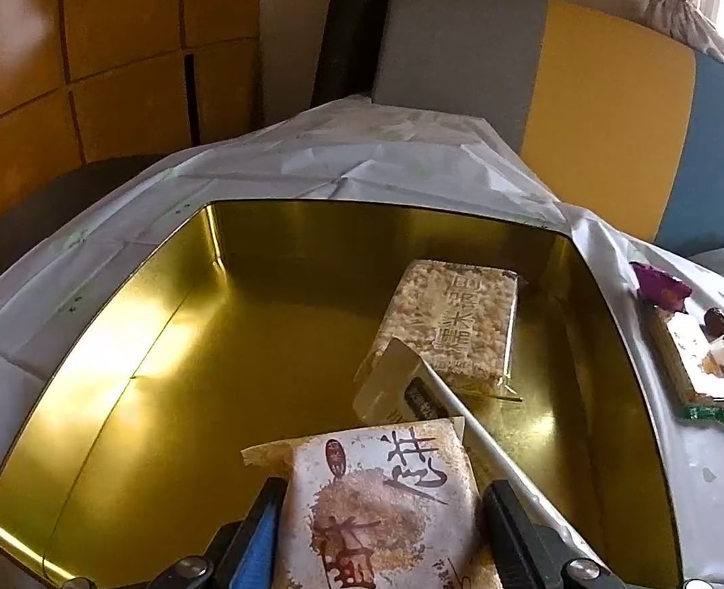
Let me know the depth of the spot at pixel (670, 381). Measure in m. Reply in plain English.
In this image, the depth of the spot at pixel (670, 381) is roughly 0.223 m.
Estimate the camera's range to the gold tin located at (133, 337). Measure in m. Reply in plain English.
From where the picture was taken, the gold tin located at (133, 337) is about 0.226 m away.
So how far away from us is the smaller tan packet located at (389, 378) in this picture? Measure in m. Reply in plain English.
In camera coordinates, the smaller tan packet located at (389, 378) has a depth of 0.189 m.
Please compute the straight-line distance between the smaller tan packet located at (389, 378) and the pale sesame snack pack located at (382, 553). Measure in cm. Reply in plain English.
The Euclidean distance from the smaller tan packet located at (389, 378) to the pale sesame snack pack located at (382, 553) measures 10.6 cm.
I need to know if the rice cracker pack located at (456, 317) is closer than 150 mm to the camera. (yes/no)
No
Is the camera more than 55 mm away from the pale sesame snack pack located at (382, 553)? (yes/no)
Yes
